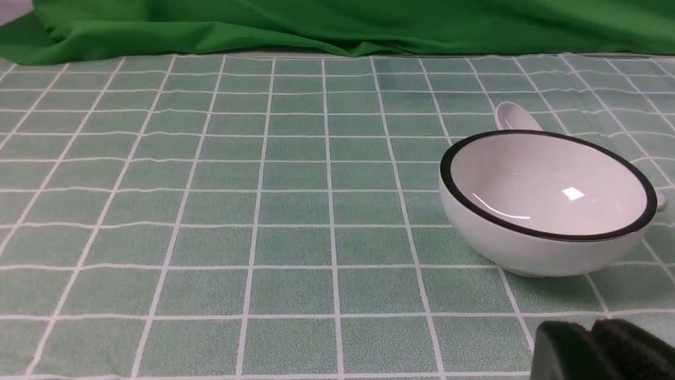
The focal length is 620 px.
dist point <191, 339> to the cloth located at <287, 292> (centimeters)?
Roughly 5.7 cm.
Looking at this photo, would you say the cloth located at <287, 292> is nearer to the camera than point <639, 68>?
Yes.
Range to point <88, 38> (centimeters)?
Roughly 57.5 cm.
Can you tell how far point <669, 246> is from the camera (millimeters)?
Roughly 377 mm.
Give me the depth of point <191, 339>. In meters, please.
Roughly 0.304 m.
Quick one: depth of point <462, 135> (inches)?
Roughly 19.3 in.
